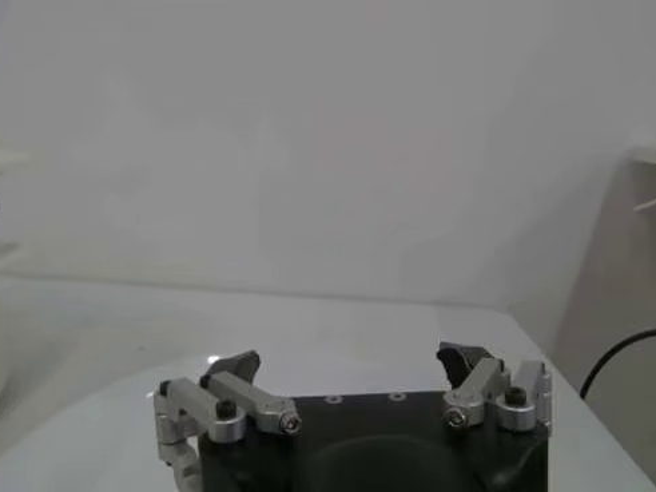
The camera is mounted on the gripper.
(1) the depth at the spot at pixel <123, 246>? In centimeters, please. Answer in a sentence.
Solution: The z-distance from the camera to the spot at pixel <123, 246> is 57.3 centimeters.
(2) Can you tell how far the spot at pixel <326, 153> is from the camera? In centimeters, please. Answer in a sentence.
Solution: The distance between the lens and the spot at pixel <326, 153> is 52.4 centimeters.
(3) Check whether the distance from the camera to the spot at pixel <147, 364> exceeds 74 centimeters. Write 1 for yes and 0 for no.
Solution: 0
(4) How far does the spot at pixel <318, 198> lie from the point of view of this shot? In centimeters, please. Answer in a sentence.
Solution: From the lens, the spot at pixel <318, 198> is about 54.1 centimeters away.
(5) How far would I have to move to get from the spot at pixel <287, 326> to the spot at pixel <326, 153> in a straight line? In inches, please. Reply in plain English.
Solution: Straight-line distance, the spot at pixel <287, 326> to the spot at pixel <326, 153>: 8.2 inches.
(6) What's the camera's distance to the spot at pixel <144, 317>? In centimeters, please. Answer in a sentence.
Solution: The distance from the camera to the spot at pixel <144, 317> is 49.7 centimeters.
